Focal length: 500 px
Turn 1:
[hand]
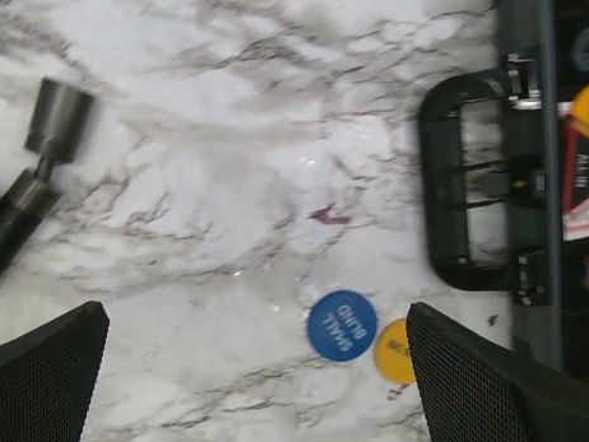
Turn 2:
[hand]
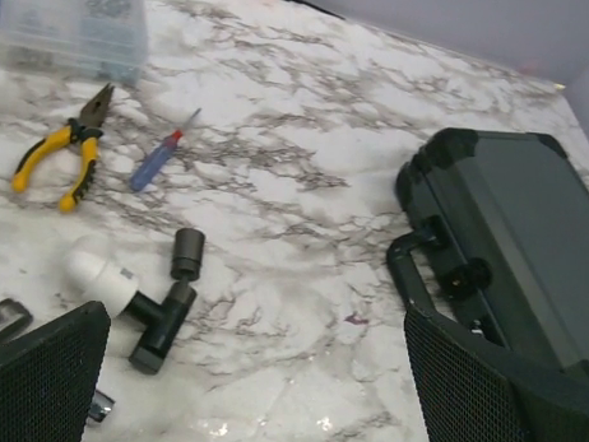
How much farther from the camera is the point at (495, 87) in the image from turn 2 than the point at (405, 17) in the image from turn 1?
55.6 cm
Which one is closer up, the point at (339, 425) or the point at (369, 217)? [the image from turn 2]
the point at (339, 425)
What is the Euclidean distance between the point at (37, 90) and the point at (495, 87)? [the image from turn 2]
72.3 cm
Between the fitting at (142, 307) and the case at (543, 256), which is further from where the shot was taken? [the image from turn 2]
the case
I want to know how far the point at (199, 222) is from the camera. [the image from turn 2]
47.7 cm
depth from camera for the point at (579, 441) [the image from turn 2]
6.5 cm
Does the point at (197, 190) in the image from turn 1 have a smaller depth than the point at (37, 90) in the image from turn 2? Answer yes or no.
yes
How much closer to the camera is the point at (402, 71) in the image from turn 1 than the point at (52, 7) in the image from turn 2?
17.0 cm
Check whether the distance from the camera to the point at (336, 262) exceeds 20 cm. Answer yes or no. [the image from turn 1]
yes
